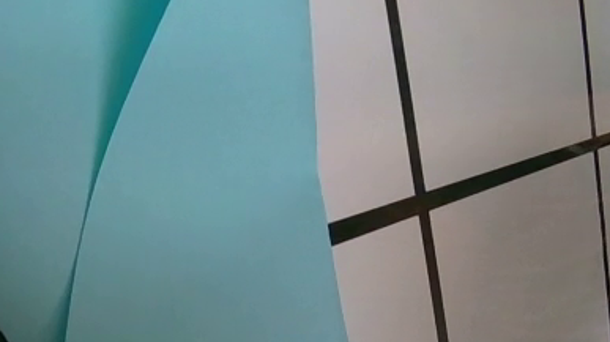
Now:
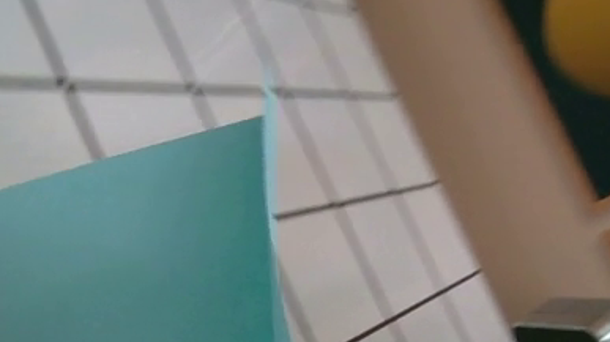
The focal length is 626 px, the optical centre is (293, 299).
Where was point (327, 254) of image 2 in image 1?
out of view
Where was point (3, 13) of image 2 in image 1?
out of view
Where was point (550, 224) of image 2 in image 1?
out of view
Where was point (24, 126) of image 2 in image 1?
out of view
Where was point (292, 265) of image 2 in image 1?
out of view
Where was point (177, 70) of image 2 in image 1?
out of view
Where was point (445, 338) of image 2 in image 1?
out of view
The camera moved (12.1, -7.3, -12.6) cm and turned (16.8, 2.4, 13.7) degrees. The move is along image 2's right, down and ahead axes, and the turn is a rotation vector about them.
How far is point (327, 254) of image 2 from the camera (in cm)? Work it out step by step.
Match in image 1: out of view, so can't triangulate
Depth by eye ~ 46.0 cm
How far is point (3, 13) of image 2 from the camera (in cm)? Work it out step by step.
Match in image 1: out of view, so can't triangulate
Depth by eye ~ 33.0 cm
